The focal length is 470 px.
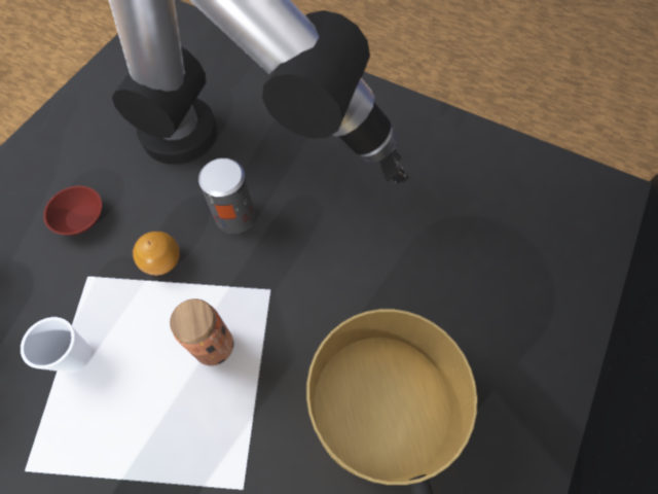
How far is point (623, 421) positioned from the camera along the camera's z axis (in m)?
0.565

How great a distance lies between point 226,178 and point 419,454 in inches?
18.19

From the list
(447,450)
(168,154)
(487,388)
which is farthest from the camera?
(168,154)

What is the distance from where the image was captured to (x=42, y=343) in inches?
25.72

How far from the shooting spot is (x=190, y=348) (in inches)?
23.23

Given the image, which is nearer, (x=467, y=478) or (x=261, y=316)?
(x=467, y=478)

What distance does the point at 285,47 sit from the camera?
1.780 feet

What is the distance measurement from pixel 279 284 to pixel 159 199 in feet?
0.858

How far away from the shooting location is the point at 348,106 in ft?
1.892

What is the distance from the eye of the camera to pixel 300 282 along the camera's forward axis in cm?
74.3

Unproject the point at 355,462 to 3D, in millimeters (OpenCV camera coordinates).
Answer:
(35, 284, 626)

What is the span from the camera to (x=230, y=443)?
639 mm

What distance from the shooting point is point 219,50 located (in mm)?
965

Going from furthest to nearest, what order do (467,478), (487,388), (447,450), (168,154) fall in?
(168,154), (487,388), (467,478), (447,450)

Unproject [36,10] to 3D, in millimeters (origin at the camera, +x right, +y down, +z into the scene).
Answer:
(-1327, -1070, 2154)

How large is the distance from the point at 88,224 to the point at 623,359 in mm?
823

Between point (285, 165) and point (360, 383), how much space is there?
0.397 m

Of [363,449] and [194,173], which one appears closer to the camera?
[363,449]

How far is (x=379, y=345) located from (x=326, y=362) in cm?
8.4

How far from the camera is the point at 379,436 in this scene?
0.640m

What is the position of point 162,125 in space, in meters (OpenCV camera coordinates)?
(-0.263, -0.193, 0.751)

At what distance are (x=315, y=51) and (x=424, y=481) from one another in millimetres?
495

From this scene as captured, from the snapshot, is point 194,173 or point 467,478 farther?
point 194,173
